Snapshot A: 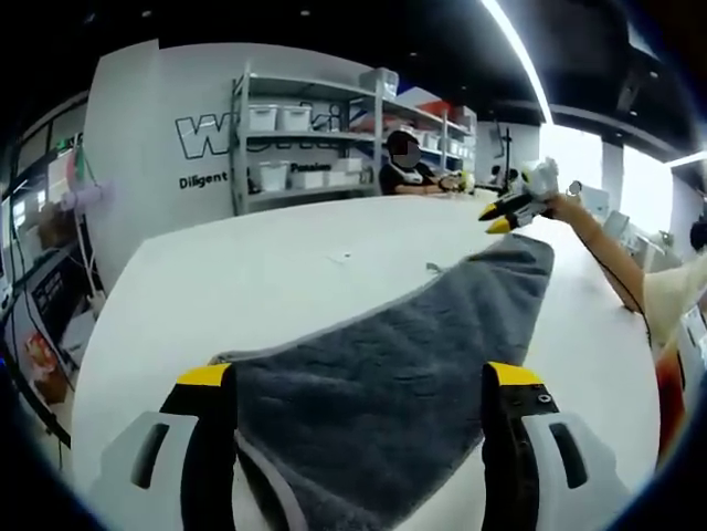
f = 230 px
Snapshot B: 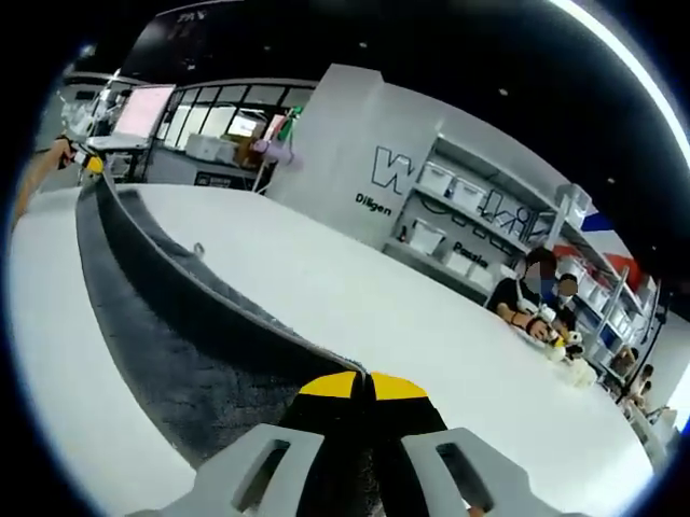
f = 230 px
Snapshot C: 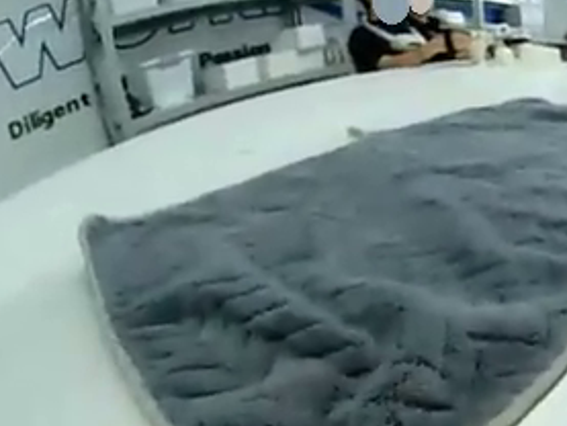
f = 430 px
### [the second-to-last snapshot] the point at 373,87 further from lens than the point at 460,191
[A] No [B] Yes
B

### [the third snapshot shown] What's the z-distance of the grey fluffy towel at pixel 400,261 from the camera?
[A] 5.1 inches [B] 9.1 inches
B

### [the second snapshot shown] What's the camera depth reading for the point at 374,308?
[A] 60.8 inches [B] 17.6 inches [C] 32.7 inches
B

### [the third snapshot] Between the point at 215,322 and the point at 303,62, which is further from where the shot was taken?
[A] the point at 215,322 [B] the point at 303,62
B

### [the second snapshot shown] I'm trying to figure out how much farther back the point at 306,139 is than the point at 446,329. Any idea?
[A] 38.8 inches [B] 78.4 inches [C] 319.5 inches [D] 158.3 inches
B

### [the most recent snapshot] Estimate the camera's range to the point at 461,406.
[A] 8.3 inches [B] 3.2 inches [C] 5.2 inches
C

